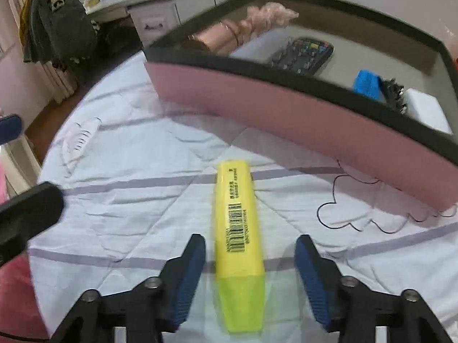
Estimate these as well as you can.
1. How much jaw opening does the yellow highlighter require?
Approximately 2.4 cm.
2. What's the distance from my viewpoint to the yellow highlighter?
I'd say 11.6 cm.
